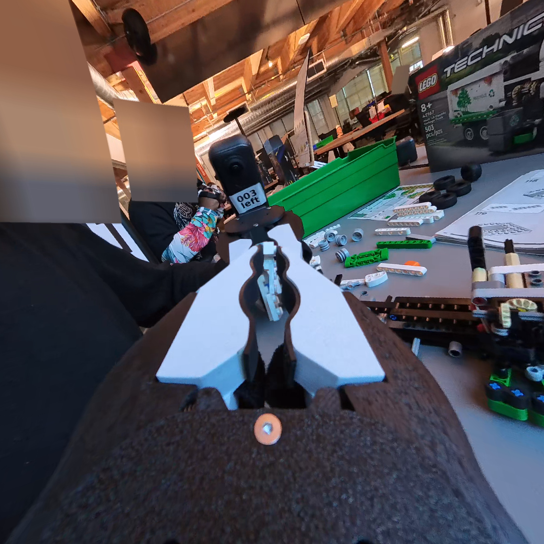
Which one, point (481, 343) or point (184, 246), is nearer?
point (481, 343)

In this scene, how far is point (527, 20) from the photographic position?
289 millimetres

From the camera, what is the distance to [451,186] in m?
0.36

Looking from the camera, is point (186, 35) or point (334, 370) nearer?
point (334, 370)

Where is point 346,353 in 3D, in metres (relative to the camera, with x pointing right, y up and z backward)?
(0.023, -0.025, -0.070)

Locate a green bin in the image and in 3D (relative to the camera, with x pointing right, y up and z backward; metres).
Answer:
(337, 182), at (0.141, 0.191, -0.490)

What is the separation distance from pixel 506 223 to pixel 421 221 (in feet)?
0.32

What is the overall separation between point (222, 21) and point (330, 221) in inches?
176.47

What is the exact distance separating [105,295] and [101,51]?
14.186 ft

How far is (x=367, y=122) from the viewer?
4969 mm

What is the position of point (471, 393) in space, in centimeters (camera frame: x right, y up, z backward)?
(12.1, -7.4, -13.9)

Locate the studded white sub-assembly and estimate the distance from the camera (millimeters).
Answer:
[270,291], 144 millimeters

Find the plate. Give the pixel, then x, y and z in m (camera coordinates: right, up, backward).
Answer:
[268, 248], at (-0.002, 0.014, -0.143)

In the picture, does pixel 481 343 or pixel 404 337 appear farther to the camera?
pixel 404 337

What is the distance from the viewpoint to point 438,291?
0.22m

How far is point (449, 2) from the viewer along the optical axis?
466.1 cm

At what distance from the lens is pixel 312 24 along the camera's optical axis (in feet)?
16.14

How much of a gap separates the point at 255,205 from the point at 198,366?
0.24 metres

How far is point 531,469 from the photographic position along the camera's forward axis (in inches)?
4.13

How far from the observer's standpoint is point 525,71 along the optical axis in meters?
0.31
